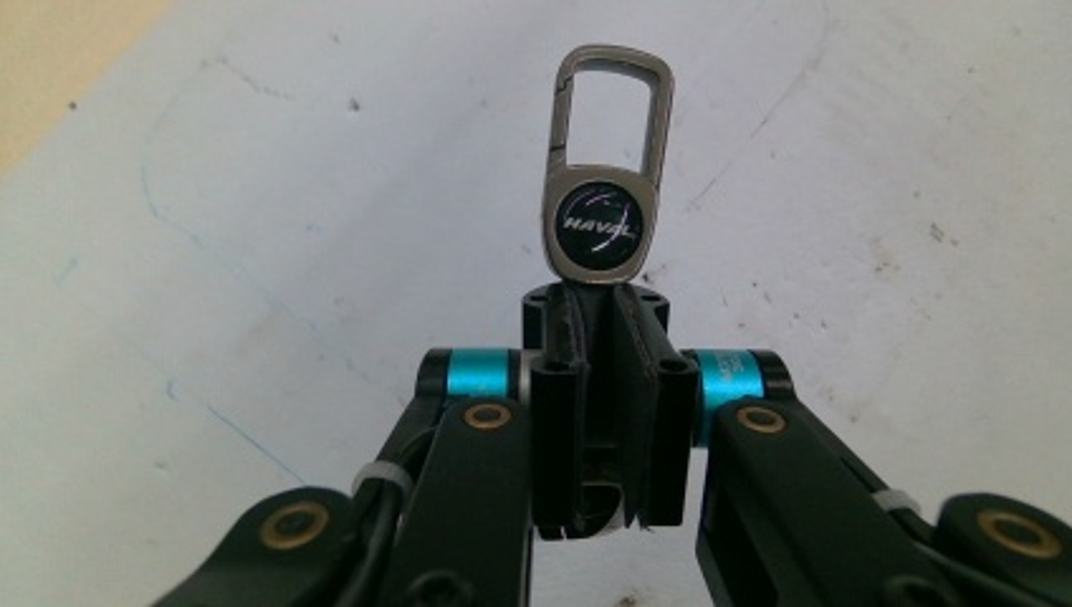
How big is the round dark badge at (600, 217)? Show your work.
Physical span ~ 1.8 cm
Edges: (600, 183), (600, 269)
Span in pixels = 269 - 183 = 86 px
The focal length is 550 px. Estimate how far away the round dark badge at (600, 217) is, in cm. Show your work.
Distance from the camera = focal length * physical span / span in pixels = 550 * 1.8 / 86 = 11.5 cm
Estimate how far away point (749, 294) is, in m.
0.259
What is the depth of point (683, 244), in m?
0.258
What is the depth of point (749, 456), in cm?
6.7
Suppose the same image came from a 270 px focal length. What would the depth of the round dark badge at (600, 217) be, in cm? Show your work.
Distance from the camera = focal length * physical span / span in pixels = 270 * 1.8 / 86 = 5.7 cm
